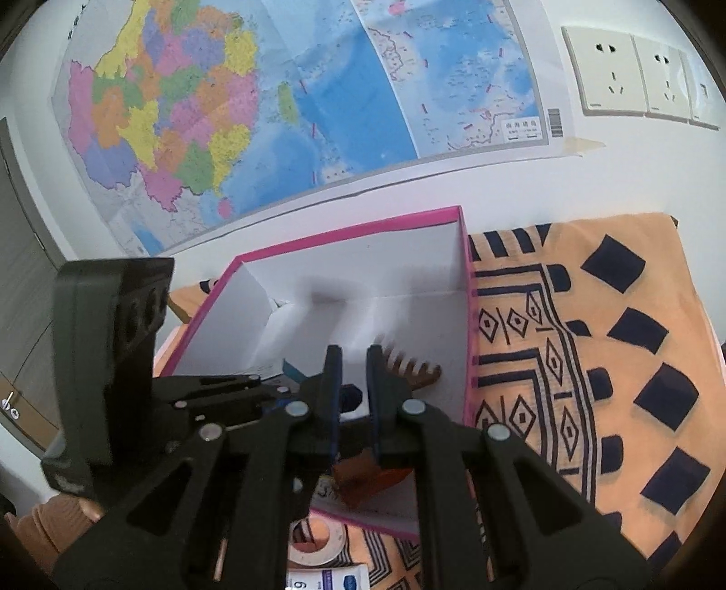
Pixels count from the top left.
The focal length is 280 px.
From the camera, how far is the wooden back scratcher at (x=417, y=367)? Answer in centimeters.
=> 25.3
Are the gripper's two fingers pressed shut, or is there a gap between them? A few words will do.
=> Slightly open, with a gap
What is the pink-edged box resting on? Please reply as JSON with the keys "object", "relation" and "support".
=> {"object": "pink-edged box", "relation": "on", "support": "patterned orange and black cloth"}
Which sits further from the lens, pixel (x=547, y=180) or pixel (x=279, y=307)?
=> pixel (x=279, y=307)
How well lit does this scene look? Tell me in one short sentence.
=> The scene is brightly lit, with the wall looking nearly white.
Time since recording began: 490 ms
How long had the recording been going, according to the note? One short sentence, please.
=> The recording had been going for 490 ms.
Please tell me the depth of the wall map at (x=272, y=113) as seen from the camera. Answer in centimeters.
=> 25.1
